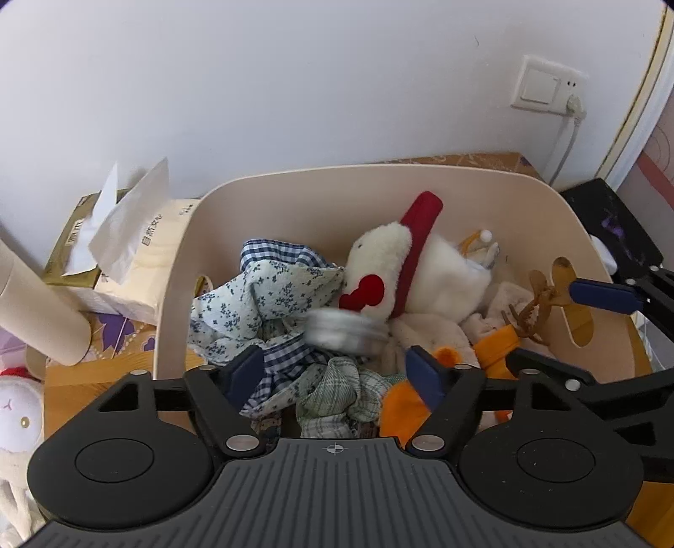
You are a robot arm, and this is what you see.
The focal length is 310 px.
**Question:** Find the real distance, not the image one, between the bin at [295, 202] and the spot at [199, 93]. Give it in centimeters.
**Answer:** ~18.1 cm.

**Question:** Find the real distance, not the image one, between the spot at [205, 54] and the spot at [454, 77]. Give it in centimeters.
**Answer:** ~29.1 cm.

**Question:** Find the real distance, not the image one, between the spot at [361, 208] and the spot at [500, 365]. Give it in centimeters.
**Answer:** ~15.5 cm.

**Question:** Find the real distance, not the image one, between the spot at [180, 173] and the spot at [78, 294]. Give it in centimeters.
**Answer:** ~18.6 cm.

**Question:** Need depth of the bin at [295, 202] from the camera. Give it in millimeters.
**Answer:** ~228 mm.

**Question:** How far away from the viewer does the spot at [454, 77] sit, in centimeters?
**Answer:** ~30.5 cm.

